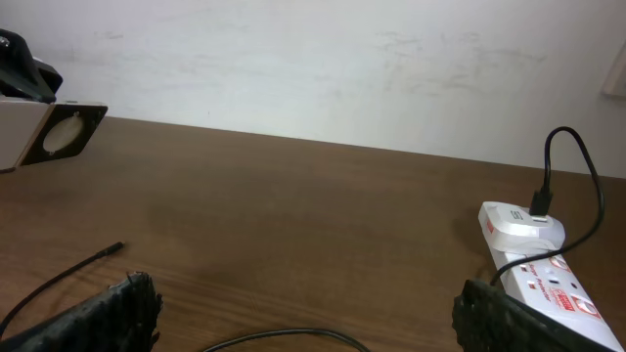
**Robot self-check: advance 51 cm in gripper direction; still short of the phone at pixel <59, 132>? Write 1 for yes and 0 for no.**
0

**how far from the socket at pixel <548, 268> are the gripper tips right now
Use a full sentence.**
Measured from the fingertips, the socket at pixel <548, 268> is 325 mm away.

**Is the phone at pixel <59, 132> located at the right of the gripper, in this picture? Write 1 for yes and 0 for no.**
0

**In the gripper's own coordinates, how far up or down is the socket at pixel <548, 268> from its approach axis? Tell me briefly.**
You'd move 142 mm down.

